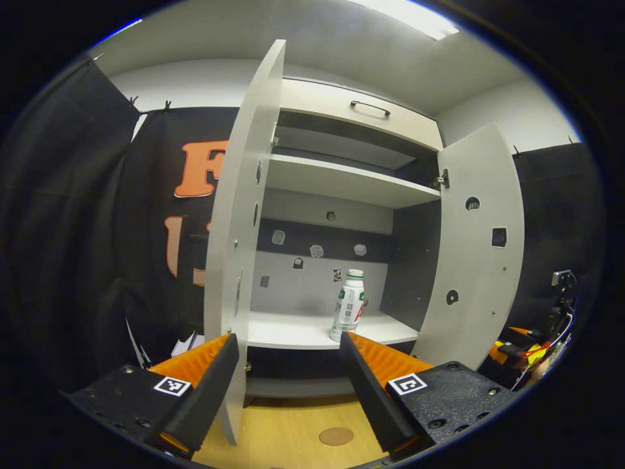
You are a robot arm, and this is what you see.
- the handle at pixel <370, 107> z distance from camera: 0.46 metres
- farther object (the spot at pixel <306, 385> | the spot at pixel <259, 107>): The spot at pixel <306, 385>
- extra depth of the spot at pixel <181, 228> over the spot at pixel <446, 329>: 0.34 metres
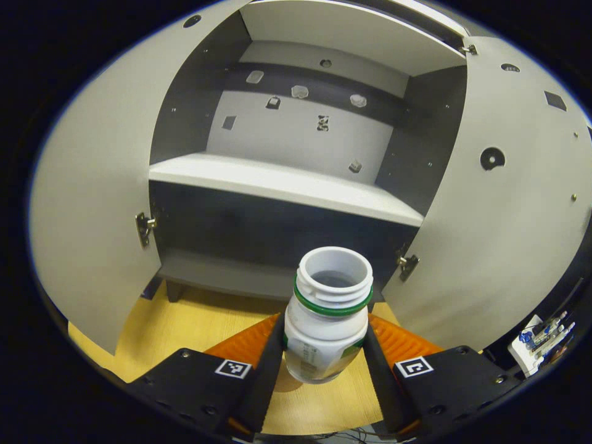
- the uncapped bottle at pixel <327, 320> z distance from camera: 0.08 metres
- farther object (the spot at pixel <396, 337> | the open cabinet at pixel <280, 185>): The open cabinet at pixel <280, 185>
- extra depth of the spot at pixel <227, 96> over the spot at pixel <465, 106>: 0.23 metres
